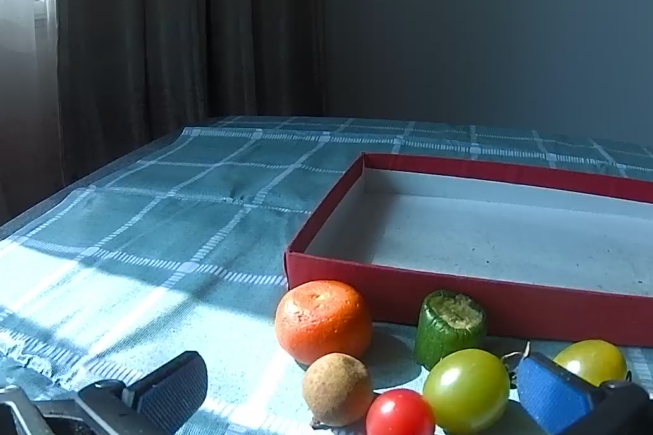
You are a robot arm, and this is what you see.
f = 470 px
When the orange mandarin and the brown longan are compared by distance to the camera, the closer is the brown longan.
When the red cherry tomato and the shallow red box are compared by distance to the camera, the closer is the red cherry tomato.
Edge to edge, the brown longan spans 2.7 centimeters.
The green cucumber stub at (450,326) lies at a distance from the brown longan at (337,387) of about 5.9 centimeters.
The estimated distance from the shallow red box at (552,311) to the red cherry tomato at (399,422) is 10.4 centimeters.
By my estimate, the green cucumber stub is 20.3 centimeters from the camera.
